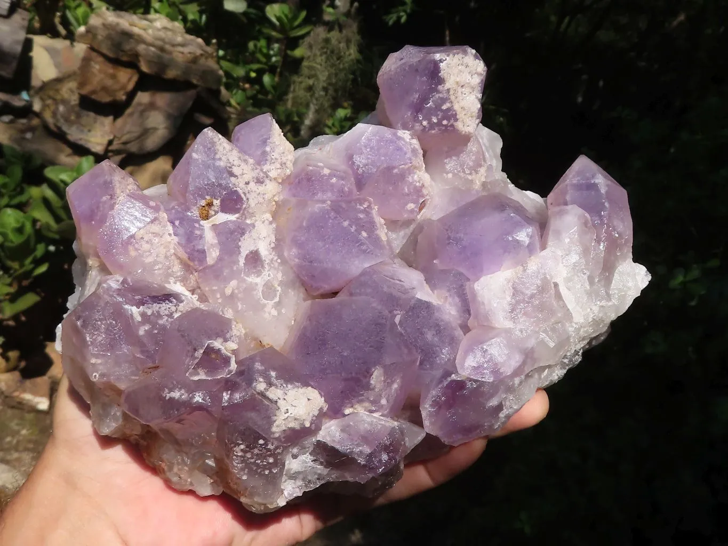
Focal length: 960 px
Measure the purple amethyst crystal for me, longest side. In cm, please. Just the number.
19.5
